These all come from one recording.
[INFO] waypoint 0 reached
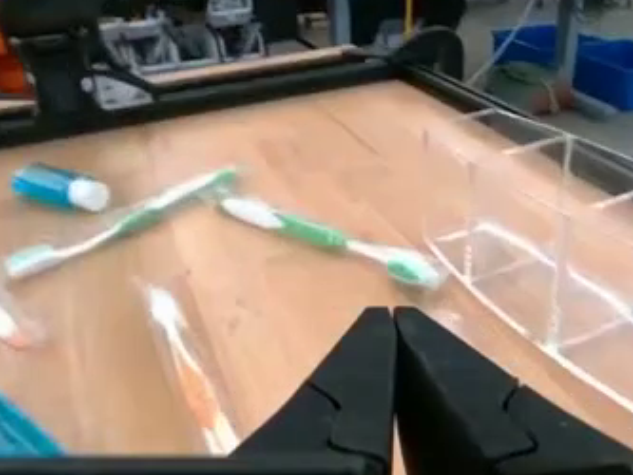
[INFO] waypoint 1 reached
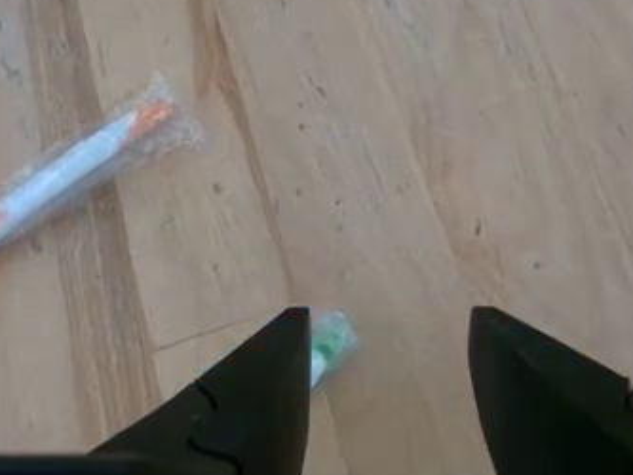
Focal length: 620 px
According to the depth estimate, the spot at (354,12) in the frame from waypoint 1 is 20 cm from the camera.
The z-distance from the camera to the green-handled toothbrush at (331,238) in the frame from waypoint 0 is 40 cm.
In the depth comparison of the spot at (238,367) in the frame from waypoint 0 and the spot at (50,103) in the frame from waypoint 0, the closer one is the spot at (238,367) in the frame from waypoint 0.
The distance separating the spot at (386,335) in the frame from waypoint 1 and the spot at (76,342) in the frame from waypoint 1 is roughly 9 cm.
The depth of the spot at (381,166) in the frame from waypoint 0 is 50 cm.
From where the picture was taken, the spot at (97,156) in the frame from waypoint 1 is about 20 cm away.
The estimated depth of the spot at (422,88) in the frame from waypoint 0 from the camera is 66 cm.
